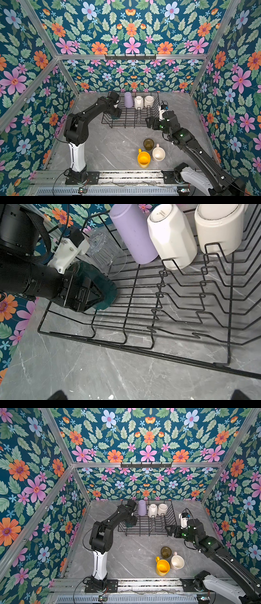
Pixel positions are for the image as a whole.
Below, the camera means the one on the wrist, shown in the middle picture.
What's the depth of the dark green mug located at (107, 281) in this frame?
418 mm

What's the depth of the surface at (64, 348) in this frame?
511 mm

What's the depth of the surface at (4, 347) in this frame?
686 mm

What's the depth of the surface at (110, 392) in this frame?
370 mm

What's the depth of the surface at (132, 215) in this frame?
339 mm

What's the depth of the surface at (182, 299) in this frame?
358 mm

